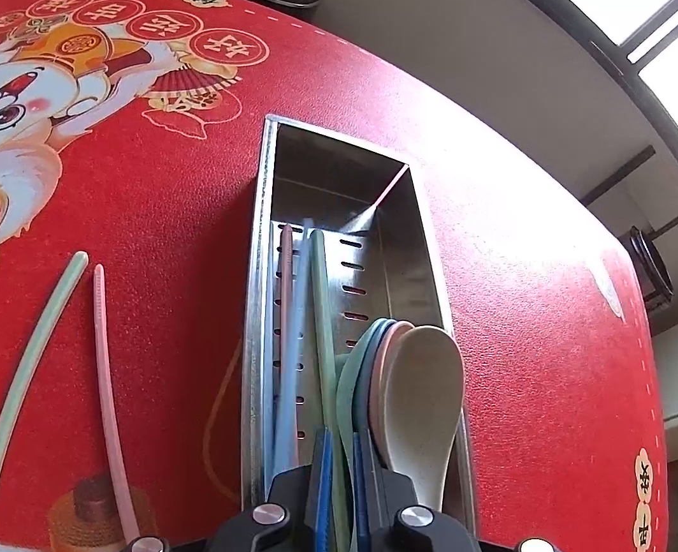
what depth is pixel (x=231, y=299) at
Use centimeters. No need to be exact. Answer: Roughly 18 cm.
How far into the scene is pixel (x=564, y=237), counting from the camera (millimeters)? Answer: Roughly 389 mm from the viewpoint.
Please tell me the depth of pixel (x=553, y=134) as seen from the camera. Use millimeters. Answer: The depth is 1063 mm.
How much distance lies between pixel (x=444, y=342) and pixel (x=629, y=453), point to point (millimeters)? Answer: Best guess: 292 mm.
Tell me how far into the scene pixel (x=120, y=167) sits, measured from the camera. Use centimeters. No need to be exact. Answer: Looks like 19 cm.
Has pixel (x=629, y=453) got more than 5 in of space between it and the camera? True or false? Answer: true
